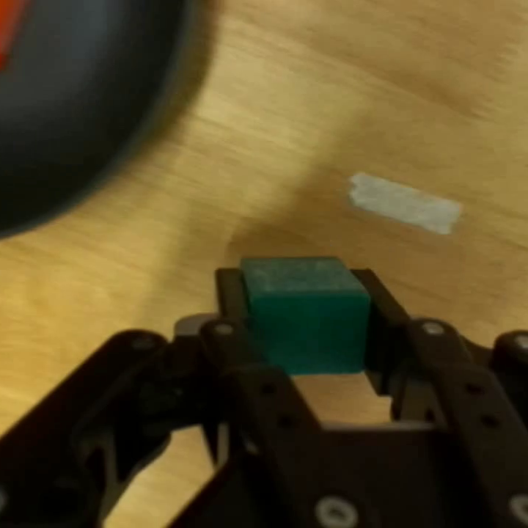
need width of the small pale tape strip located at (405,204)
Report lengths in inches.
I'd estimate 0.5 in.
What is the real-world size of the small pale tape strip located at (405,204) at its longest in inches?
It's 1.6 in long.
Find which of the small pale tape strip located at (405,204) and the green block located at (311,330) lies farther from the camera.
That's the small pale tape strip.
